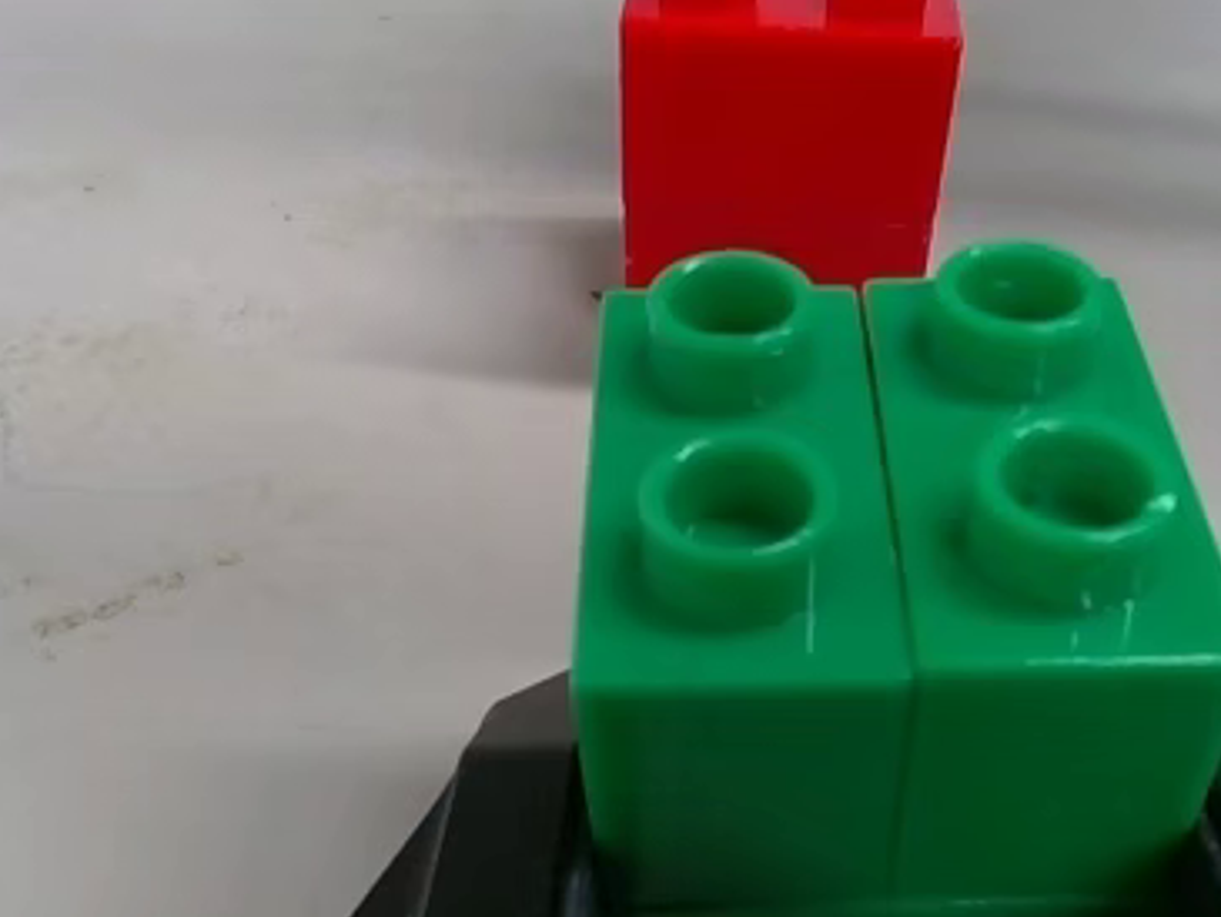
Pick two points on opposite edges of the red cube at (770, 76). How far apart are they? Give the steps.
True size ≈ 3.1 cm
Opposite edges: (620, 76), (958, 76)
Apparent size = 958 − 620 = 338 px
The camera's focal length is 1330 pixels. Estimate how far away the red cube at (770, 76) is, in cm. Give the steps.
Depth = focal length × true size / apparent size = 1330 × 3.1 / 338 = 12.2 cm
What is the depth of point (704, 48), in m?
0.116
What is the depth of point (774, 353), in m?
0.078
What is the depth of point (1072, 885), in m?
0.075
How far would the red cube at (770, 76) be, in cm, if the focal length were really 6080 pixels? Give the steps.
Depth = focal length × true size / apparent size = 6080 × 3.1 / 338 = 55.8 cm
